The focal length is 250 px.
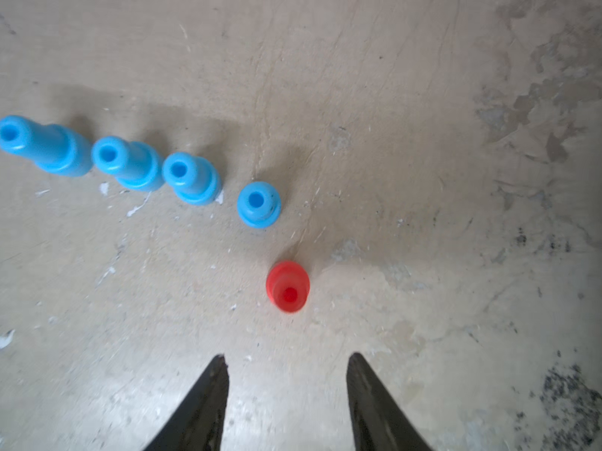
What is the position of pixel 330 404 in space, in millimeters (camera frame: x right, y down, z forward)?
(19, 108, 166)

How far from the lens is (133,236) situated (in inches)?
6.04

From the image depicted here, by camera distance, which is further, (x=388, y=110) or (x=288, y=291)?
(x=388, y=110)

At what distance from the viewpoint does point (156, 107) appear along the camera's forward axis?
6.17 inches

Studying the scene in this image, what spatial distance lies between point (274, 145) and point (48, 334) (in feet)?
0.582

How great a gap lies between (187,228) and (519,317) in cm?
23.0

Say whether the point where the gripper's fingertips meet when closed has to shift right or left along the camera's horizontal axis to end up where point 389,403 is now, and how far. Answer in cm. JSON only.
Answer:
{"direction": "right", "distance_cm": 3.0}

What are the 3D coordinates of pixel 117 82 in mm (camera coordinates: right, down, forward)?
(-117, -85, 154)

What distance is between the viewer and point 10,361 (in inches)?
5.64

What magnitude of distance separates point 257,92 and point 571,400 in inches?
11.43

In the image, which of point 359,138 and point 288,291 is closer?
point 288,291

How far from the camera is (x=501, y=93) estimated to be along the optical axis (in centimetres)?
18.6

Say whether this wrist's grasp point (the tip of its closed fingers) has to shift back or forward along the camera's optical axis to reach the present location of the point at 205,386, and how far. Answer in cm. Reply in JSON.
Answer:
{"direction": "back", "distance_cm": 2.0}

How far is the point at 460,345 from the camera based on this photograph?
7.01 inches

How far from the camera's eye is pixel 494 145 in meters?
0.184

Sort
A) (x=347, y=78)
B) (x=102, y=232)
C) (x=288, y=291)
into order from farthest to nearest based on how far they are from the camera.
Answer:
1. (x=347, y=78)
2. (x=102, y=232)
3. (x=288, y=291)

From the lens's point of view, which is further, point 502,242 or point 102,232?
point 502,242

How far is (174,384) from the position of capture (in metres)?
0.155

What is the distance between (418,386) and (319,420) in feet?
0.227

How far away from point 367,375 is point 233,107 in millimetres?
155

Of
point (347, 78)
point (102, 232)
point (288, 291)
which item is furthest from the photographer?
point (347, 78)

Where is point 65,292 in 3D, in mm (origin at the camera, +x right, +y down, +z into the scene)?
(-146, 38, 148)

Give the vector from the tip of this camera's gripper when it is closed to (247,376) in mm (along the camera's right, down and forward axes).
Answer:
(-30, 40, 65)

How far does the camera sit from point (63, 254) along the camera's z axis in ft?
0.486

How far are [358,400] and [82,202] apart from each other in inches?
7.13

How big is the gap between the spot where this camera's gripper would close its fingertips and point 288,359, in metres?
0.075

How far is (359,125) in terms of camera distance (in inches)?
6.80
